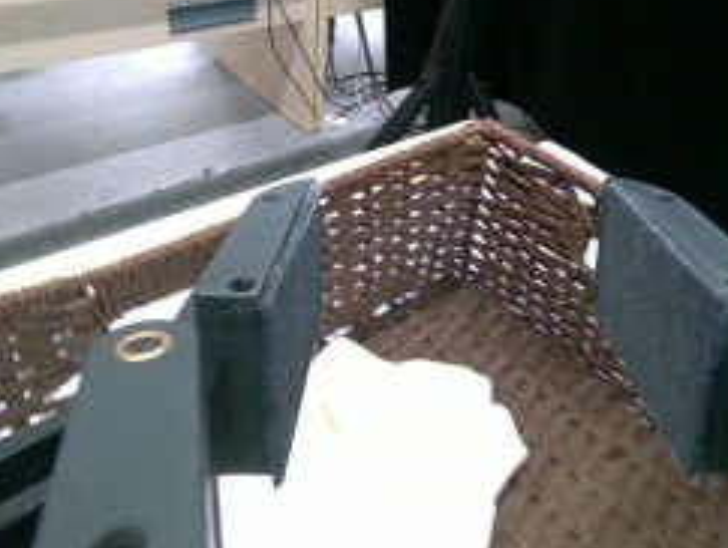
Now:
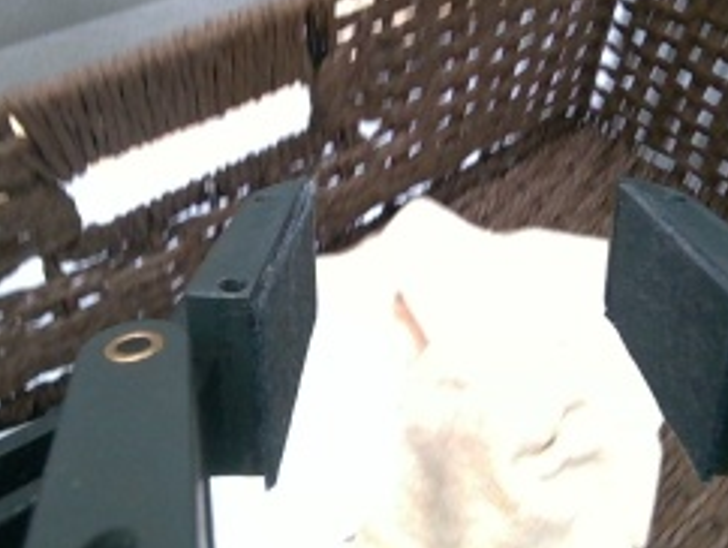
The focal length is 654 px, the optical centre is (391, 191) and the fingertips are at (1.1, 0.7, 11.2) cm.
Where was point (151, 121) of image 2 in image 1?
[167, 285]
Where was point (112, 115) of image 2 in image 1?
[146, 282]
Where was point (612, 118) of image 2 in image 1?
[483, 280]
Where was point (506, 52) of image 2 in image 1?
[402, 236]
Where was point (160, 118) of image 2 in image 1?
[173, 283]
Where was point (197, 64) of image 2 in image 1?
[199, 251]
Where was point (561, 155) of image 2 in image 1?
[447, 306]
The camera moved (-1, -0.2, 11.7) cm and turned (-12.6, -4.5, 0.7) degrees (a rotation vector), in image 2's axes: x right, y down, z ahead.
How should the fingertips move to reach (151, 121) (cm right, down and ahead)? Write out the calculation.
Same point in image 1: (167, 285)
Lens distortion: small
With the camera's turn undone = (167, 285) rotated by (12.6, 4.5, -0.7) degrees = (225, 142)
Shift in x = 225 - 151 = 74 px
Pixels from centre = 225 - 391 = -166 px
Depth = (focal length × move right - pixels from centre × move ahead) / shift = (654 × (-1) - (-166) × 11.7) / 74 = (-654 - (-1942.2)) / 74 = 1288.2 / 74 = 17.4 cm
Right of the camera = (x - centre x) × depth / focal length = (151 - 391) × 17.4 / 654 = -6.4 cm
Down from the camera = (y - centre y) × depth / focal length = (121 - 191) × 17.4 / 654 = -1.9 cm
Offset = (right, down, depth) - fingertips = (-6.4, -1.9, 17.4) - (1.1, 0.7, 11.2) = (-7.5, -2.6, 6.2) cm
If I closed now, would that point be between the fingertips? no
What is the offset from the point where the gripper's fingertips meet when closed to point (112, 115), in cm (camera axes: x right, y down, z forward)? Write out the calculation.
Same point in image 1: (146, 282)
Lens distortion: small
With the camera's turn undone = (146, 282) rotated by (12.6, 4.5, -0.7) degrees = (205, 140)
Shift in x = 205 - 112 = 93 px
Pixels from centre = 205 - 391 = -186 px
Depth = (focal length × move right - pixels from centre × move ahead) / shift = (654 × (-1) - (-186) × 11.7) / 93 = (-654 - (-2176.2)) / 93 = 1522.2 / 93 = 16.4 cm
Right of the camera = (x - centre x) × depth / focal length = (112 - 391) × 16.4 / 654 = -7.0 cm
Down from the camera = (y - centre y) × depth / focal length = (115 - 191) × 16.4 / 654 = -1.9 cm
Offset = (right, down, depth) - fingertips = (-7.0, -1.9, 16.4) - (1.1, 0.7, 11.2) = (-8.1, -2.6, 5.2) cm
If I closed now, would that point be between the fingertips? no
